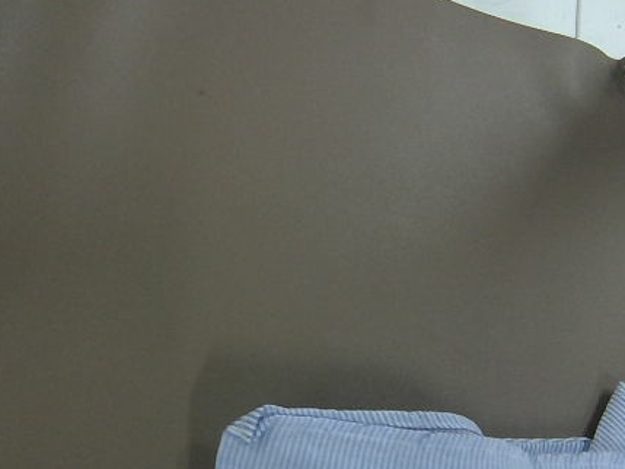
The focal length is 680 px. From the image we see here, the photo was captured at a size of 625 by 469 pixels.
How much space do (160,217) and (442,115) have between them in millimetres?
171

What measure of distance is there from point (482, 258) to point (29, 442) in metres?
0.237

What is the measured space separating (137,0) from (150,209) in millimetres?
118

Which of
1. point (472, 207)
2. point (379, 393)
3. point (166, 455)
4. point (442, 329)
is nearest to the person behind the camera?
point (166, 455)

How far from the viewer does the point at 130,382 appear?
0.941ft

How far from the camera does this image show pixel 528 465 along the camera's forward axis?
12.59 inches

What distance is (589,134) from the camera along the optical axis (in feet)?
1.361

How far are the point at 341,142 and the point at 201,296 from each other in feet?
0.378

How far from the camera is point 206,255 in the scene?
0.318 metres

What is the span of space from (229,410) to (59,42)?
19.8cm

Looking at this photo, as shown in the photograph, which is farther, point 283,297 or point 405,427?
point 283,297

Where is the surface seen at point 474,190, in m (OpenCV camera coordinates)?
(0.088, -0.024, 0.377)

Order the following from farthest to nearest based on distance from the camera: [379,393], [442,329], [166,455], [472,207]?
[472,207] > [442,329] > [379,393] > [166,455]

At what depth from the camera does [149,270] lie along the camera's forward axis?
30.7 centimetres

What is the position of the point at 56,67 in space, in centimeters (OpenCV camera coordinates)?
(-12.5, -8.1, 33.0)

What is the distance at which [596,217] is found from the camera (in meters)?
0.394

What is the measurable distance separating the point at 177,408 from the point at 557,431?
189 millimetres

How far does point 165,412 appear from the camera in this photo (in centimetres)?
28.7

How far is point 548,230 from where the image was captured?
38.2 cm

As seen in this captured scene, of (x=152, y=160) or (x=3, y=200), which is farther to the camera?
(x=152, y=160)

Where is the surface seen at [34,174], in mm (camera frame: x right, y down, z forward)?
(-128, -28, 308)

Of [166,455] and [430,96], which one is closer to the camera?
[166,455]

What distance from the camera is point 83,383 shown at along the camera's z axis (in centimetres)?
28.1
